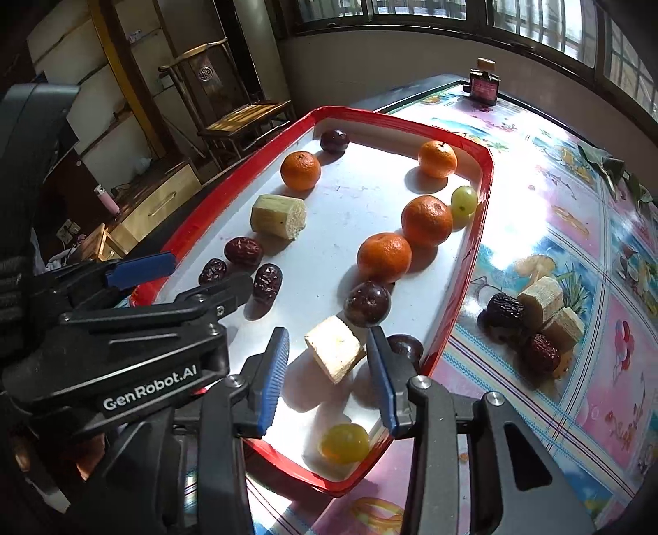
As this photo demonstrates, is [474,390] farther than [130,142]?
No

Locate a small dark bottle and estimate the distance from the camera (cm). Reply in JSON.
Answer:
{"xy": [484, 84], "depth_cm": 29.4}

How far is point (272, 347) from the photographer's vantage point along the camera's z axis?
0.10 m

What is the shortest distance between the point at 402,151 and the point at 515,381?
233mm

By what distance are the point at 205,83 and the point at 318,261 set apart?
60.20 inches

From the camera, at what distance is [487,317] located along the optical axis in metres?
0.14

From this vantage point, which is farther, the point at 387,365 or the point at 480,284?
the point at 480,284

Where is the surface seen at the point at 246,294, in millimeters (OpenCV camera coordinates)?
(-45, 13, 138)

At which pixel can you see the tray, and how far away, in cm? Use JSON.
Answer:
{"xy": [477, 231], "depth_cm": 14.9}

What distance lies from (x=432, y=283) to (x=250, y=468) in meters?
0.17

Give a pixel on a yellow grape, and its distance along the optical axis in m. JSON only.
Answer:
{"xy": [344, 443], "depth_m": 0.100}

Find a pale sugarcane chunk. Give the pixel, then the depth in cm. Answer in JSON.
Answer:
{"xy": [335, 348], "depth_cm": 11.8}

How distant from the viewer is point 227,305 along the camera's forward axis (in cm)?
11.2

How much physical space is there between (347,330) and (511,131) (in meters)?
0.39

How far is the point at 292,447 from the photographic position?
11.7cm

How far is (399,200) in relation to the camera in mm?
200

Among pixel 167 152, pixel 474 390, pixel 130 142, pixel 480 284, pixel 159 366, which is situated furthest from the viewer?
pixel 167 152

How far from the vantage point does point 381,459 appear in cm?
10.8

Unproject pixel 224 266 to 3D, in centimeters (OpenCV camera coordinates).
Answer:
(-7.6, -0.4, 17.9)

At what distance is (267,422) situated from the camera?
6.7 cm

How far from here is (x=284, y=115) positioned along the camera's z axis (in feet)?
4.03
